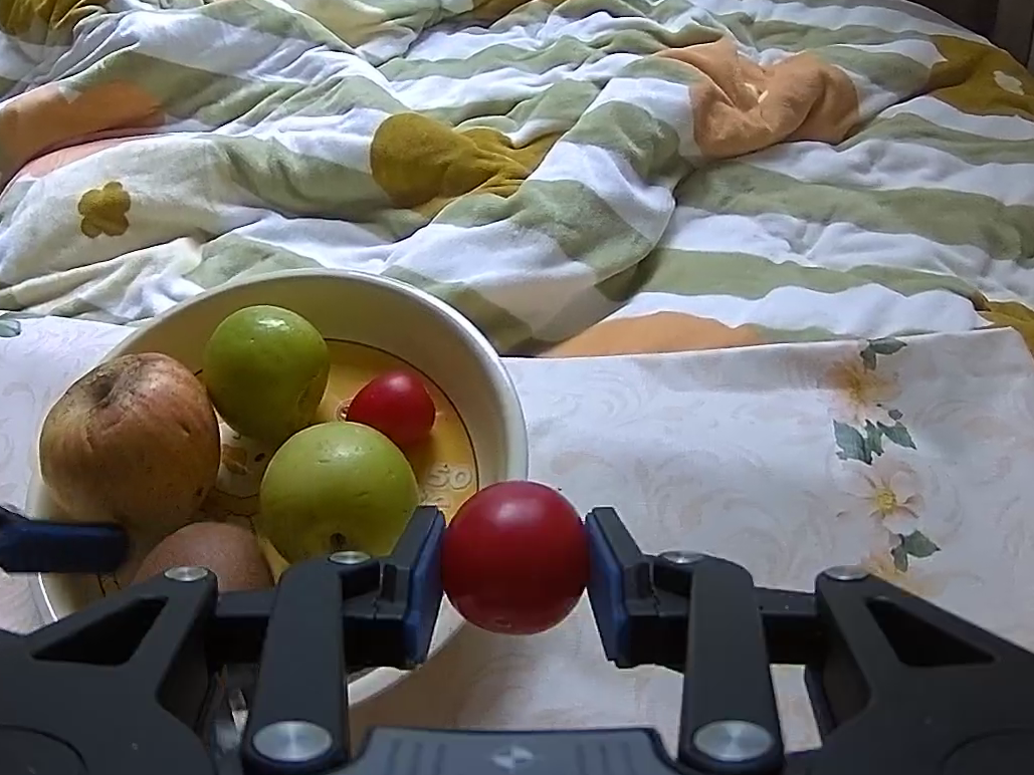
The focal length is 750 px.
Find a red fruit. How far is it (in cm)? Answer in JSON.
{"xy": [515, 571], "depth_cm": 12.3}
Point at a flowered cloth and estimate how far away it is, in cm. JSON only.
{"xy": [752, 434], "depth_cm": 28.9}
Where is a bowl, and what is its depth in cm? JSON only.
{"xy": [500, 383], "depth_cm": 26.8}
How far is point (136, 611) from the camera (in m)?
0.079
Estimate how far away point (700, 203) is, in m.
0.682
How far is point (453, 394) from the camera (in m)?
0.293
